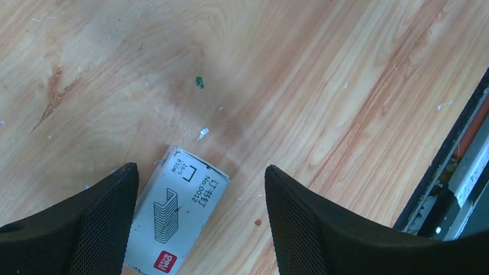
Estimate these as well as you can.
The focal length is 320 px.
Distance from the end of the fingers to the small white staple box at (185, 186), please. roughly 12 millimeters
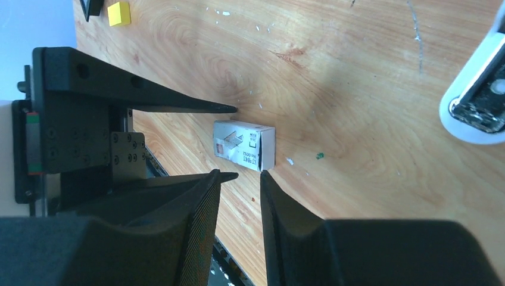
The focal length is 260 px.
Distance from the end of the fingers to the small white staple box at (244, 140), please. roughly 44 millimeters
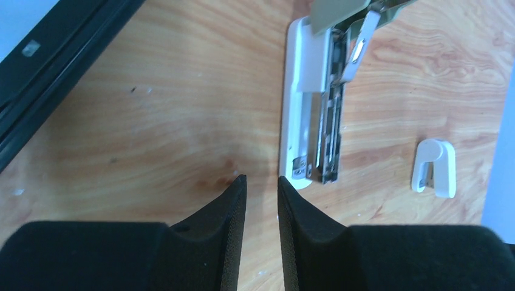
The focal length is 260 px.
Distance from the end of the fingers to the stapler at (342, 21), please. roughly 93 millimeters
